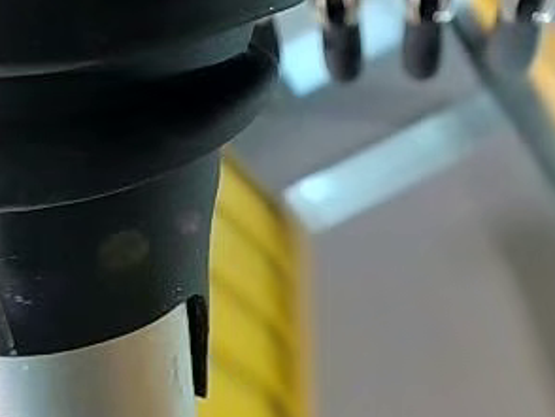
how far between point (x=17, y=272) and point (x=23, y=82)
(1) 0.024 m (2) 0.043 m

(1)

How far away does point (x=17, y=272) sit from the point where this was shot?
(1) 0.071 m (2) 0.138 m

(1)

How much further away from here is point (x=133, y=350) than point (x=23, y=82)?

0.025 m

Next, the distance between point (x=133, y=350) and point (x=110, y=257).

0.017 m

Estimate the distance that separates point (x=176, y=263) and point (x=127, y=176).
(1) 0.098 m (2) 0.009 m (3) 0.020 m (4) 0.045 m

(3)

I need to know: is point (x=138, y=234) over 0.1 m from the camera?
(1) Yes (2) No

(2)

